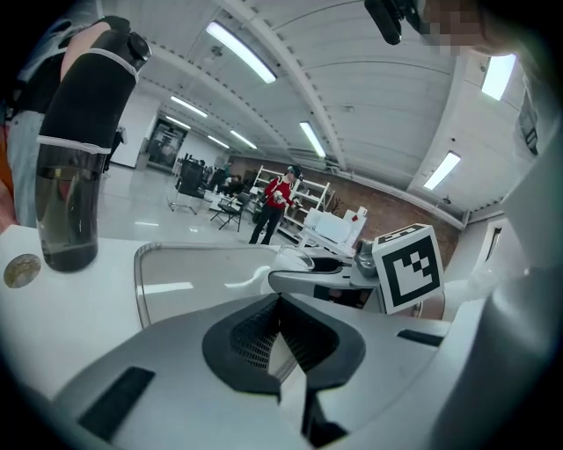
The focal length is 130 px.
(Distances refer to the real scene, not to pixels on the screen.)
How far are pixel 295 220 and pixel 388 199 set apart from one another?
114.08 inches

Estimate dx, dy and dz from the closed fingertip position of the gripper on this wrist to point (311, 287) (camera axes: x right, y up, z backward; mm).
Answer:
(27, -16, -31)

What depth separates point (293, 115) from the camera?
258.1 centimetres

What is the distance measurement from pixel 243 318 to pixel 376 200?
14.162 feet

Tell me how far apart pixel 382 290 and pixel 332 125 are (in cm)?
330.4

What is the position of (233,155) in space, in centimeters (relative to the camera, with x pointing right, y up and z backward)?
(-215.9, 324.0, -541.7)

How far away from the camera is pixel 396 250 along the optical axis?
95 millimetres

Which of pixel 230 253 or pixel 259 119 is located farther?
pixel 259 119

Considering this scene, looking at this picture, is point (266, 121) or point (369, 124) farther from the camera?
point (266, 121)

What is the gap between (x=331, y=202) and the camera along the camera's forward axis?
4.015 meters

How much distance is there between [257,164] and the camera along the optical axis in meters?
5.174

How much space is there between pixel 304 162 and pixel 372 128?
105.24 inches

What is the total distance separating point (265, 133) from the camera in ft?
13.007

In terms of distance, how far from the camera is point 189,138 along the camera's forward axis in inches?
154.06

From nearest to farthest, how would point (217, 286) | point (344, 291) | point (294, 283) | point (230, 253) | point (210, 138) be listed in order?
1. point (344, 291)
2. point (294, 283)
3. point (217, 286)
4. point (230, 253)
5. point (210, 138)

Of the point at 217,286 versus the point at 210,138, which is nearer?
the point at 217,286

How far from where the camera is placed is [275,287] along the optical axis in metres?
0.160

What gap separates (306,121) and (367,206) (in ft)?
9.119

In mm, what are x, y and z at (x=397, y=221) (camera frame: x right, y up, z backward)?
(3154, 150, -2961)

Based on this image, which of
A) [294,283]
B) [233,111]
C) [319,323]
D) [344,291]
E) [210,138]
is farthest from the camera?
[210,138]

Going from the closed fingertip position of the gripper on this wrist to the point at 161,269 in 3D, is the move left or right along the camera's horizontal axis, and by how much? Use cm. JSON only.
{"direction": "left", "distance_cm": 18.5}

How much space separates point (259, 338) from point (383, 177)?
4.469 metres

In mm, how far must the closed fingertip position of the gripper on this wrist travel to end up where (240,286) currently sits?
141

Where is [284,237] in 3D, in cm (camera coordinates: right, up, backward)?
(9.7, -34.1, -400.0)

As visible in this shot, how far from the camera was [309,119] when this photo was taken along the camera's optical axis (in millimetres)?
2523

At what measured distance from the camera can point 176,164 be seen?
403.2cm

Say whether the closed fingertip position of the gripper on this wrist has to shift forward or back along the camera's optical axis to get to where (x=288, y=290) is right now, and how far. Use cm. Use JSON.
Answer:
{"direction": "forward", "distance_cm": 4.4}
